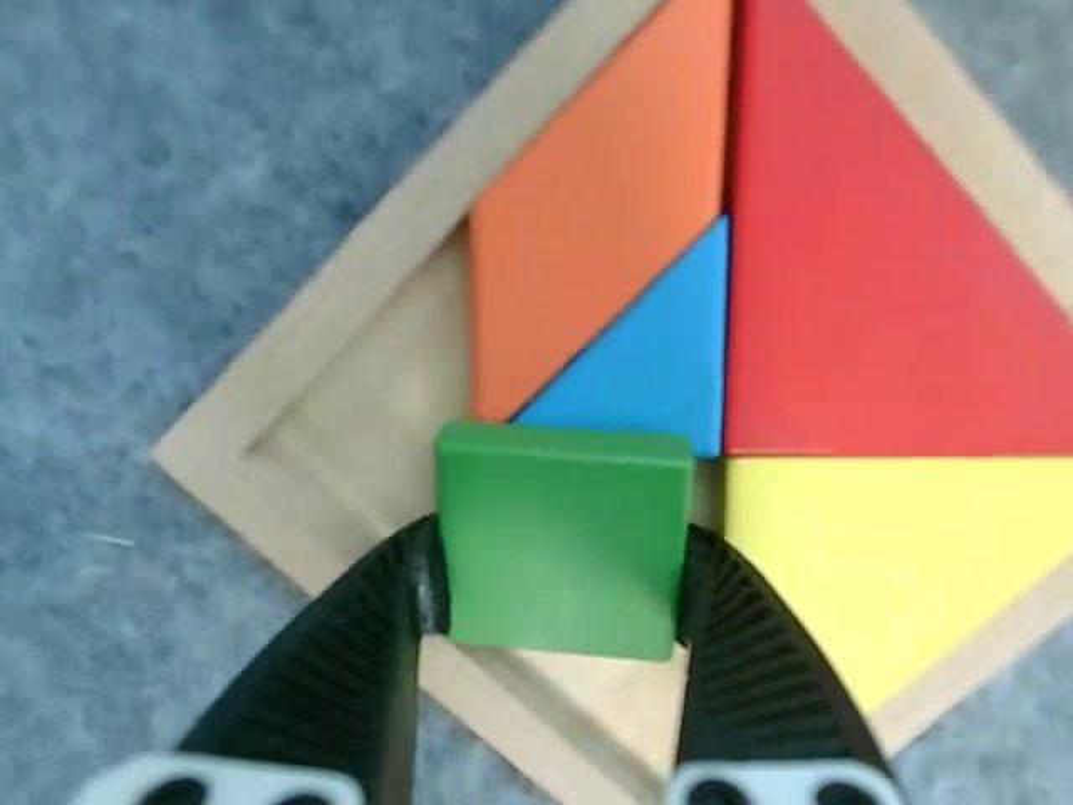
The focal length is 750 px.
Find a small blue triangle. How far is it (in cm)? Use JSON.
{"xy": [649, 373], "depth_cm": 11.0}
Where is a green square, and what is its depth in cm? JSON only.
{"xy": [564, 524], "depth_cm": 10.8}
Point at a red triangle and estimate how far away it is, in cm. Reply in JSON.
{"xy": [896, 334], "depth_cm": 10.9}
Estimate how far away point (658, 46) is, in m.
0.10
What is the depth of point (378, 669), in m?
0.09
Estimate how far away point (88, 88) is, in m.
0.11
